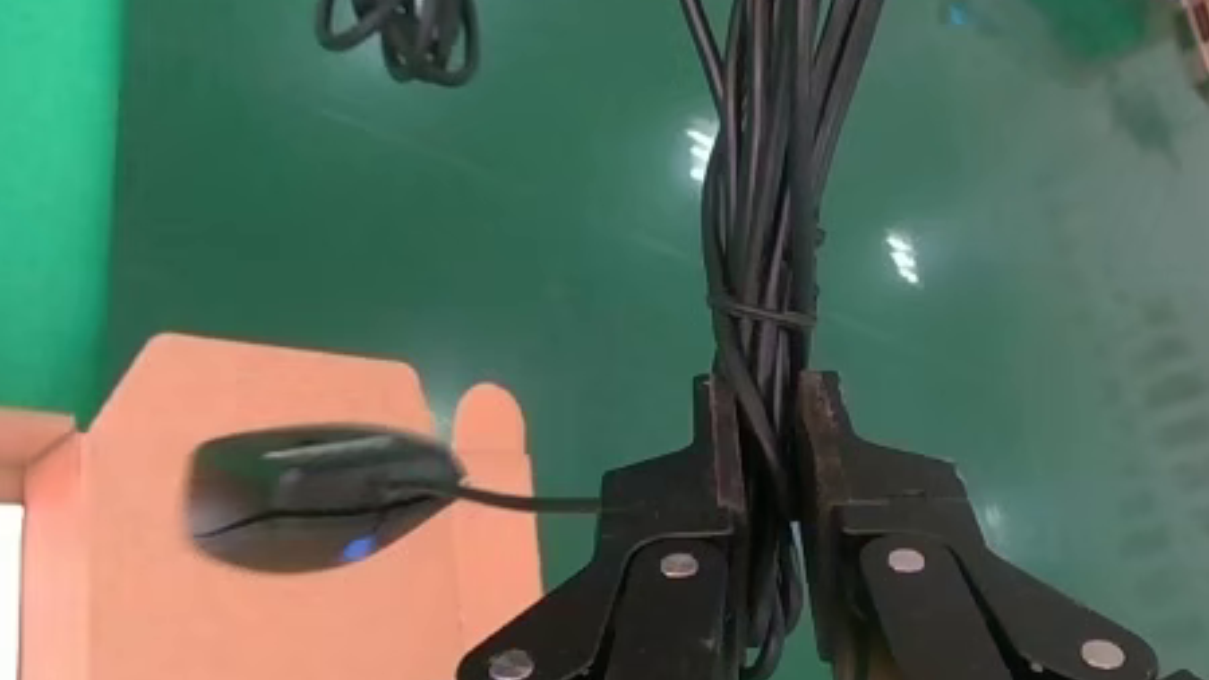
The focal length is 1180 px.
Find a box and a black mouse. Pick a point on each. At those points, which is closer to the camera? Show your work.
Box: at (216, 673), depth ≈ 46.9 cm
Black mouse: at (312, 495), depth ≈ 51.9 cm
Compare the depths: 46.9 < 51.9
Closer to the camera: box
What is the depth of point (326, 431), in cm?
53.7
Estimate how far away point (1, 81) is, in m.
0.556
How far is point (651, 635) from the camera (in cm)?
10.4
